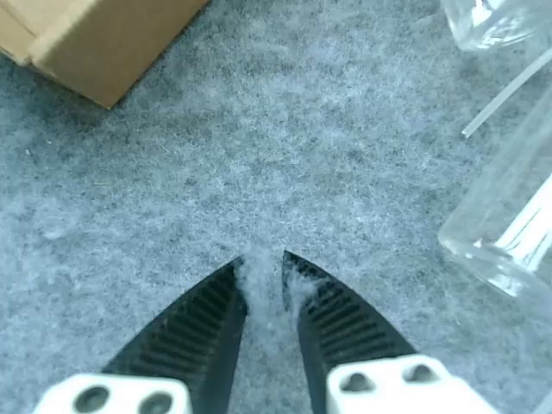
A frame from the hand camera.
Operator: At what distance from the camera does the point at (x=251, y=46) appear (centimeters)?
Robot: 14.7 centimeters
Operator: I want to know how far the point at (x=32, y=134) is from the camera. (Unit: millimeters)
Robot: 148 millimeters
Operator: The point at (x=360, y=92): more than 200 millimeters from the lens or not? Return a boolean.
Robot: false
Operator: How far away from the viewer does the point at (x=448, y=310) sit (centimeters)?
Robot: 13.2 centimeters
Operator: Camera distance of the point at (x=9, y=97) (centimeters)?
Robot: 15.0 centimeters
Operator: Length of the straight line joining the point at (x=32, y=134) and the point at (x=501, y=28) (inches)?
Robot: 7.0 inches
